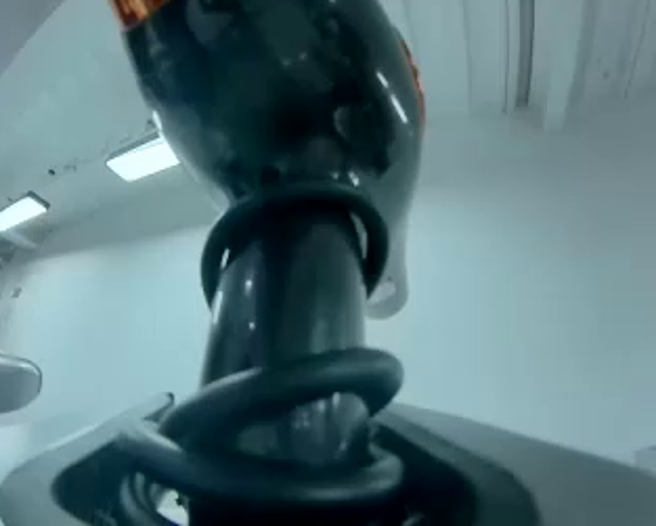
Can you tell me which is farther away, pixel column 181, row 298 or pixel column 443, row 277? Pixel column 181, row 298
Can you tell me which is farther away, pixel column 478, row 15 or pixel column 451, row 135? Pixel column 451, row 135
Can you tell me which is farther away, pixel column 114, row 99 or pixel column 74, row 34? Pixel column 114, row 99
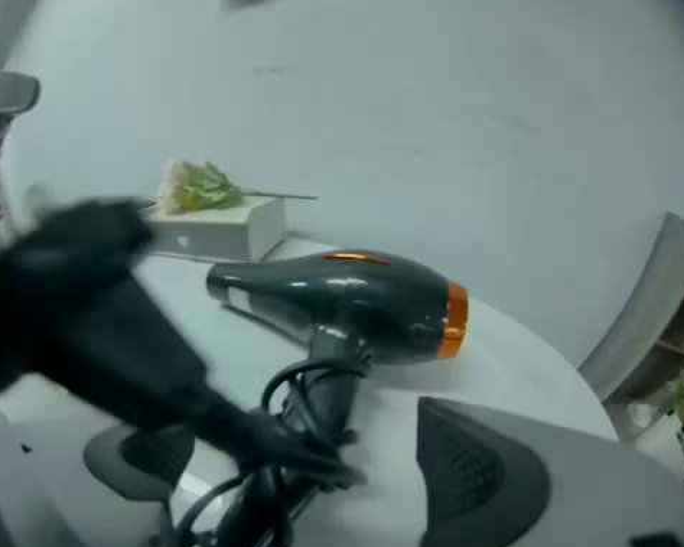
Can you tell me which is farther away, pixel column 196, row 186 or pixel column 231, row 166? Pixel column 231, row 166
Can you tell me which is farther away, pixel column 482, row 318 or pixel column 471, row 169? Pixel column 471, row 169
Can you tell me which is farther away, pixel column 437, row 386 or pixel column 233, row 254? Pixel column 233, row 254
